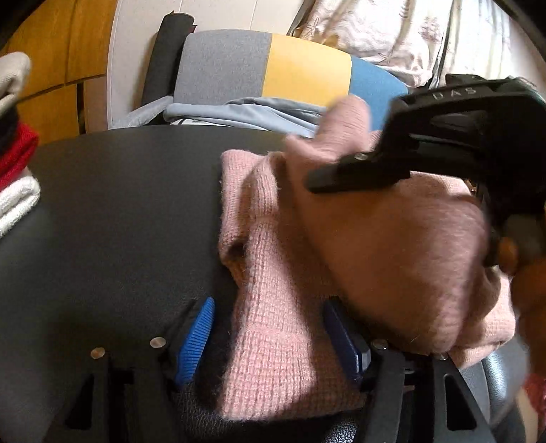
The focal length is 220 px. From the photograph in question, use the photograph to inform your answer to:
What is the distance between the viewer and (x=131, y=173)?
0.213 m

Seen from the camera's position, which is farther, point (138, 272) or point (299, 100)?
point (299, 100)

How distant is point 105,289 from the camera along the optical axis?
0.341 ft

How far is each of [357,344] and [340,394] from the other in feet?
0.084

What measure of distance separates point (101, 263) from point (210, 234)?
8.7 cm

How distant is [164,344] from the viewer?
6.4 cm

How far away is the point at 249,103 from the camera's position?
773 mm

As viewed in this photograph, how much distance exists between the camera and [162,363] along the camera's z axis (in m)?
0.057

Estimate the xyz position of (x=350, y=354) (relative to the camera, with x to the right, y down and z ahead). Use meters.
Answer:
(0.030, 0.049, 0.067)

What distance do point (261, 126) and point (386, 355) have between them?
718mm

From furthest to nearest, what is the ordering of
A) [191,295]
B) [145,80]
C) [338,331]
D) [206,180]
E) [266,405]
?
[145,80] > [206,180] > [191,295] > [338,331] > [266,405]

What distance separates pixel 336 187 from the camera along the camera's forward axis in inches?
4.56

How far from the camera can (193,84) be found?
75.0 centimetres

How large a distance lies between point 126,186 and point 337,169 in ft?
0.672

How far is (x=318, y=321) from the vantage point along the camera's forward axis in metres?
0.099

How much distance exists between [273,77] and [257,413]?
0.994m

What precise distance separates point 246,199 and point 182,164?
4.92 inches

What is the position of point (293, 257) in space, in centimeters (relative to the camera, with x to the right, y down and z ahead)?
(1.2, 2.0, 12.4)

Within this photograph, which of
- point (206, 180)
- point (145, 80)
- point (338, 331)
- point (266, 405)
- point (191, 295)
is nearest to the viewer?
point (266, 405)

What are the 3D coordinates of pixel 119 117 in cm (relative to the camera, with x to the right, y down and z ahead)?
(-90.6, -65.7, 96.7)

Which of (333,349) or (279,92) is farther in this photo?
(279,92)

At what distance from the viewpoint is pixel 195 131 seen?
35.6 cm

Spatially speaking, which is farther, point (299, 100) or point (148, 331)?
point (299, 100)
